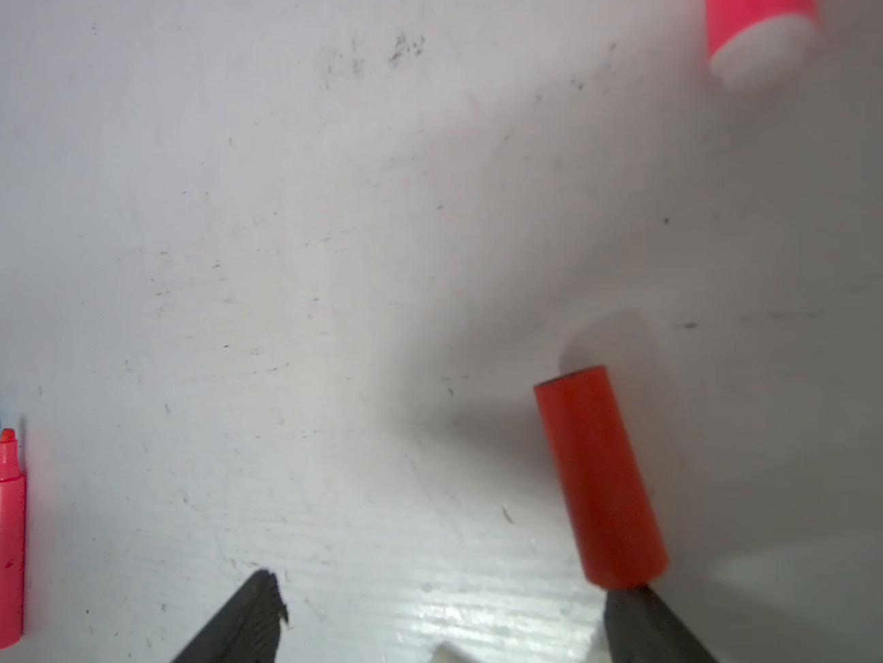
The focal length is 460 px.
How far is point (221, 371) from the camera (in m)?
0.16
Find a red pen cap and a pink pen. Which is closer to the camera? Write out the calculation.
Red pen cap: at (617, 533), depth ≈ 9.0 cm
Pink pen: at (4, 559), depth ≈ 25.2 cm
Compare the depths: 9.0 < 25.2
Closer to the camera: red pen cap
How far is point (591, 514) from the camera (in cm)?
9.2
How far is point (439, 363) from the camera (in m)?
0.12
